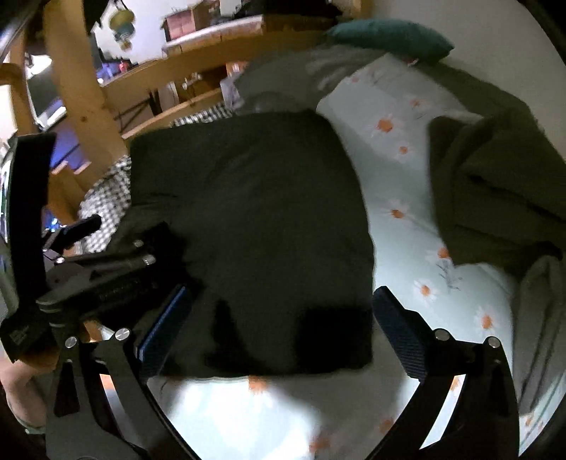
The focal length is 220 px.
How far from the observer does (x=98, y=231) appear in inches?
11.59

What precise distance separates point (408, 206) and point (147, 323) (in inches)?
13.48

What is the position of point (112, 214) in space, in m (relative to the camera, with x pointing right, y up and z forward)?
(-0.322, 0.031, 0.317)

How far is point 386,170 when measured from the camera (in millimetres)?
301

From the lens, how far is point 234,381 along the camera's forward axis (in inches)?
6.96

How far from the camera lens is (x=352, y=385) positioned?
0.556 ft

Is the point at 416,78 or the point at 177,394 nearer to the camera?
the point at 177,394

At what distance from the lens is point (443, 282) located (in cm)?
22.8

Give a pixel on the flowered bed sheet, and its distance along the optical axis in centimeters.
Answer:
(399, 198), 30.1 centimeters

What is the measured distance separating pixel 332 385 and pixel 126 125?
6.293 ft

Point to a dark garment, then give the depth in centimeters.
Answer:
[254,219], 16.7 centimeters

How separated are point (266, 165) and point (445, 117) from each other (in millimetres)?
329

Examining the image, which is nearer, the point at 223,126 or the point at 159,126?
the point at 223,126

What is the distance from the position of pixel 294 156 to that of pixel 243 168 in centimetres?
4.9

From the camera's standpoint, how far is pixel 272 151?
7.70 inches

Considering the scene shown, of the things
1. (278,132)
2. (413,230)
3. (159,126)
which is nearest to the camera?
(278,132)

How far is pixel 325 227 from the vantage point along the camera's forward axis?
0.540 ft

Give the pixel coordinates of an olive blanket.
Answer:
[495,184]

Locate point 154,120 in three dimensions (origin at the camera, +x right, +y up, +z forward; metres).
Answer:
(-0.339, 0.290, 0.445)

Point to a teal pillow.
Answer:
(389, 39)

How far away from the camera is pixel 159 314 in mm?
81
